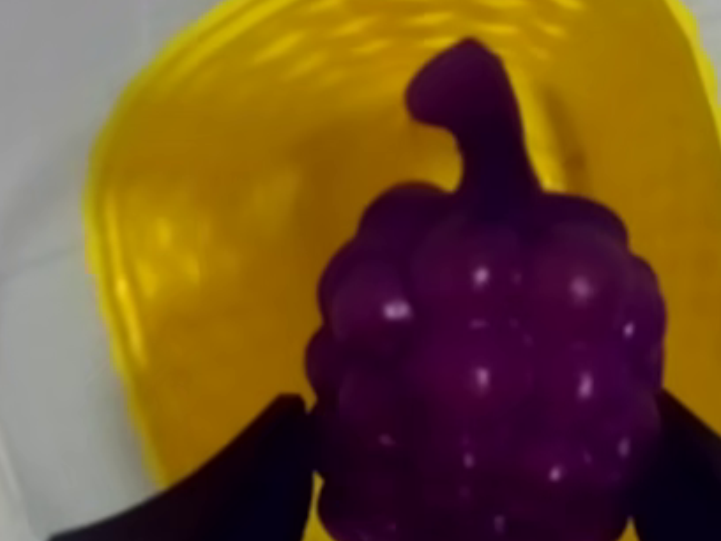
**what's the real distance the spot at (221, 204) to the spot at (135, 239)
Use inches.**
2.0 in

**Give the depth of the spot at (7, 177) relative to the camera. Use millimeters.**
366 mm

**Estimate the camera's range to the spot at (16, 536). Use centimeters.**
39.1 cm

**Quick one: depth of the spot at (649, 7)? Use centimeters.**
16.2 cm

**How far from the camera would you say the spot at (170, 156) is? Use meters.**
0.238 m

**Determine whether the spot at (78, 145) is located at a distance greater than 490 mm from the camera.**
No

